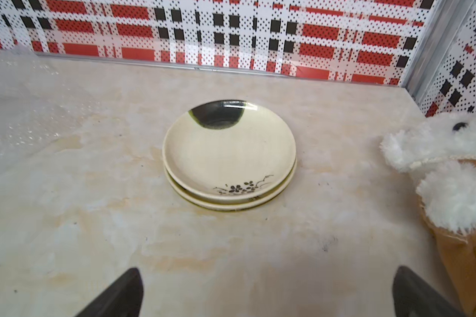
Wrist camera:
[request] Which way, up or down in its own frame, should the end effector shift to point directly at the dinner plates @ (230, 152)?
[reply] Go down.
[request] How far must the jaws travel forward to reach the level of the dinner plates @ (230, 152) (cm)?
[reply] About 21.7 cm.
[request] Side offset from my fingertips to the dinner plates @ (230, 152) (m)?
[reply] 0.042 m to the left, roughly.
